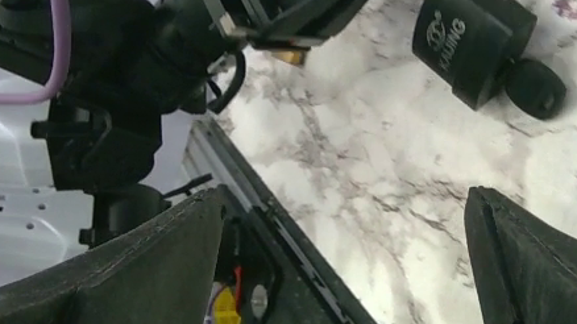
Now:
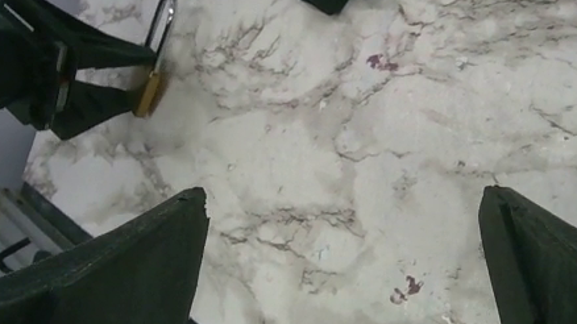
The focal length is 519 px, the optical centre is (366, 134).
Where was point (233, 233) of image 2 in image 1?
[386, 200]
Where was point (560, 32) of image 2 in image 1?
out of view
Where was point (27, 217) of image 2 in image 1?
[213, 150]
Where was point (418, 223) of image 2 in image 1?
out of view
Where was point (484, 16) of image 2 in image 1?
out of view
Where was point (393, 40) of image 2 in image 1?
out of view
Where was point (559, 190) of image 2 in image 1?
out of view
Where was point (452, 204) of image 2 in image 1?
out of view
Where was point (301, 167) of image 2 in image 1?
[462, 135]
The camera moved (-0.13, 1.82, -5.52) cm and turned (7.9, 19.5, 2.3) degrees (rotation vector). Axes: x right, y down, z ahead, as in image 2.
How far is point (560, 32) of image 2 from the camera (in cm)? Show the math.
Same point in image 1: out of view, so can't triangulate
Estimated depth ≈ 25.0 cm
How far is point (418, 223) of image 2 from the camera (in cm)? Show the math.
Same point in image 1: out of view, so can't triangulate
Estimated depth ≈ 27.6 cm
